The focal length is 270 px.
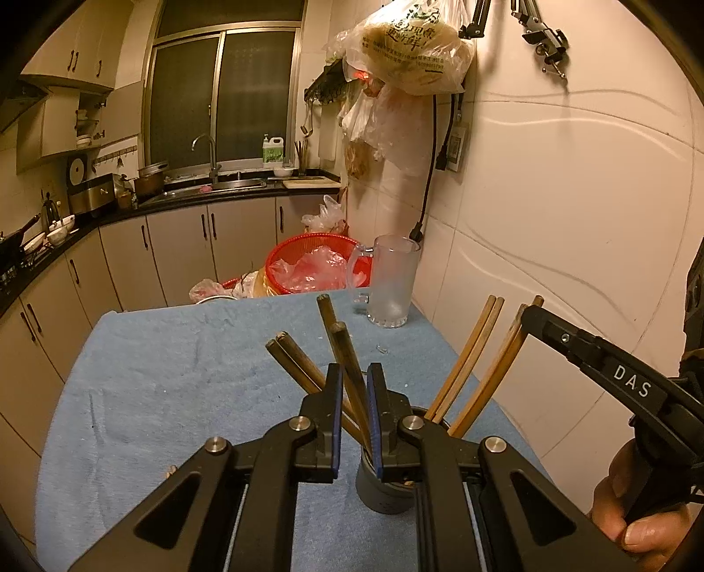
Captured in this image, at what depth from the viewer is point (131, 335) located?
1.263ft

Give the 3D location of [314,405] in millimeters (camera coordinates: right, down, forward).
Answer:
(-13, 38, 93)

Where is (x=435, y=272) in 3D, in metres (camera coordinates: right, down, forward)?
(0.213, -0.075, 0.658)

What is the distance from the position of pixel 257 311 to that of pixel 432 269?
1.443ft

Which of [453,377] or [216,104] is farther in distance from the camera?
[216,104]

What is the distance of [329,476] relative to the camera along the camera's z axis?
0.065 m

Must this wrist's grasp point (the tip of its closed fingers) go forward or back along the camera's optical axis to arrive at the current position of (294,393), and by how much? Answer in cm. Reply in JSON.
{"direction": "forward", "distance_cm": 21.6}

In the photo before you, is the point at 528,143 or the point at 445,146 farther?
the point at 445,146

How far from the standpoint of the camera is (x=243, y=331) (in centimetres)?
44.3

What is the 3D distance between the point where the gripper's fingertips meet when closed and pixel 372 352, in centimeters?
30.7

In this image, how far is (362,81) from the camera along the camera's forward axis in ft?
1.999

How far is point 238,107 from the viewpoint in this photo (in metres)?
1.416

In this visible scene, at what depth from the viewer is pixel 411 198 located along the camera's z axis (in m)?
0.720

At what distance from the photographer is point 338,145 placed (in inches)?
49.77

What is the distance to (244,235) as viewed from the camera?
1.331 meters

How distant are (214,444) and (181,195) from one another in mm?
1605

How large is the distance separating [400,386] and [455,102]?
1.943 feet

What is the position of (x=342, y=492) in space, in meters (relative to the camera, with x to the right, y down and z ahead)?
(-0.010, 0.201, 0.235)

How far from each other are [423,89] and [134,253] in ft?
5.125

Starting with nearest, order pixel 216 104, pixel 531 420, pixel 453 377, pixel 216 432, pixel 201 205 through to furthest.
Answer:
pixel 453 377, pixel 216 432, pixel 531 420, pixel 201 205, pixel 216 104

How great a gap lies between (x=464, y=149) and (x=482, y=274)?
27.3 centimetres

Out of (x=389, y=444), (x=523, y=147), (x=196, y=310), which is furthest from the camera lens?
(x=196, y=310)

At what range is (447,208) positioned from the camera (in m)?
0.574

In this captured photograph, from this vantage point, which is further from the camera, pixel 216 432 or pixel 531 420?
pixel 531 420

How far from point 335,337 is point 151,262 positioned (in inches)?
62.72

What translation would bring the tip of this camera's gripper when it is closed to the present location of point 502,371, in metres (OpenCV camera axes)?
(0.110, 0.015, 0.039)

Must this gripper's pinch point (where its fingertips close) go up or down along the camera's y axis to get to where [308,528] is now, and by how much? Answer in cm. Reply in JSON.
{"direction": "down", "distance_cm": 18.8}
